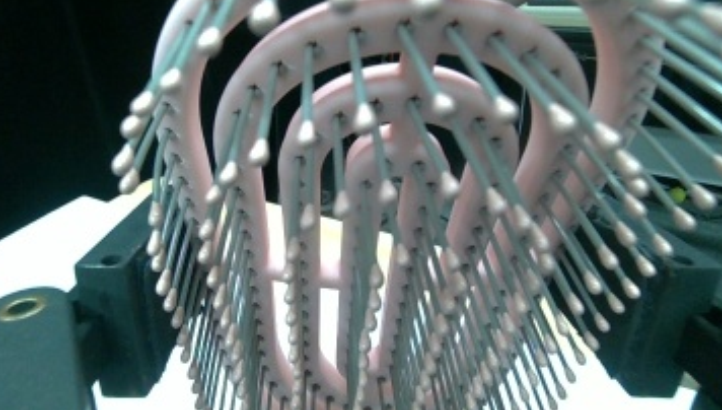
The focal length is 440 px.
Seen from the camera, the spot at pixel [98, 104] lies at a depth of 1121 mm.
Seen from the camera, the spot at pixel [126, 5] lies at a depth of 1112 mm.
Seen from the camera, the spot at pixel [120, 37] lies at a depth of 1124 mm.
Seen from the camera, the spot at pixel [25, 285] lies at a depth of 338 mm.
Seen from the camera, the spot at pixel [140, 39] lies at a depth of 1175 mm.
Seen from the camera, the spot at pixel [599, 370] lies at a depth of 275 mm.
